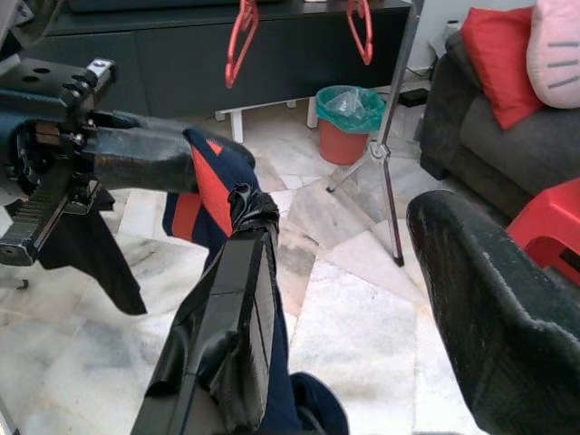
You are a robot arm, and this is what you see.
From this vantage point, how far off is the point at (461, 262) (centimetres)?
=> 7.0
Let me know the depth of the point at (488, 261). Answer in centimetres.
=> 6.4
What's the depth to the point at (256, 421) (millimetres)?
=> 70
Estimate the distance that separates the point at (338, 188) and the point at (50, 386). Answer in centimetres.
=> 104.9
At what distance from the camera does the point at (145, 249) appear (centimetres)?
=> 114.9
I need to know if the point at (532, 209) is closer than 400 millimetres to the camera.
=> No.
